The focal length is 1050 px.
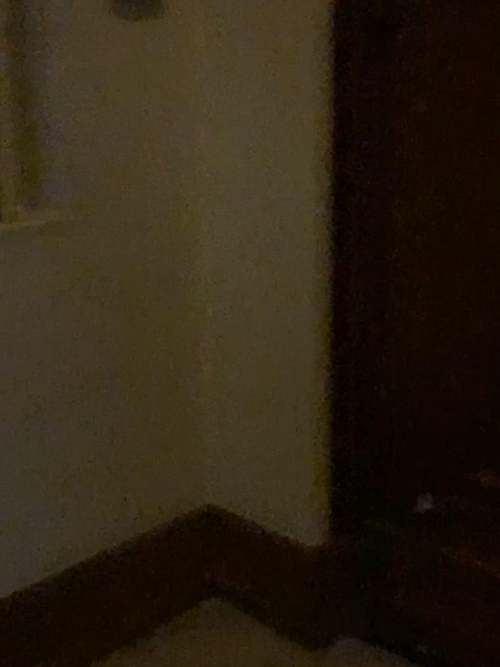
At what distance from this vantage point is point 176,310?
7.72 feet

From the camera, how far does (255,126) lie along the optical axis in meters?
2.20

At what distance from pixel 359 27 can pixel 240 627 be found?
134 centimetres

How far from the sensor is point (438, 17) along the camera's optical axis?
1911 mm

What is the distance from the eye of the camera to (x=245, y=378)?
93.8 inches

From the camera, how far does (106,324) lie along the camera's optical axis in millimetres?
2199

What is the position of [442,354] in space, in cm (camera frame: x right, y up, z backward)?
(38, -4, -207)

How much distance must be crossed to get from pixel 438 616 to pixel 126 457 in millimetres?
745

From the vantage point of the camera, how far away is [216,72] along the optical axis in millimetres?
2236

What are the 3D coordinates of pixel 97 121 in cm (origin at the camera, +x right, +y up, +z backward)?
(-30, 42, -207)

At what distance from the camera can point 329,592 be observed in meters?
2.33

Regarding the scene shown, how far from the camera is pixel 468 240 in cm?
198

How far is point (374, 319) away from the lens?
85.9 inches

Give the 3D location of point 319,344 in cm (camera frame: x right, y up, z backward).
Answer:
(15, -2, -221)
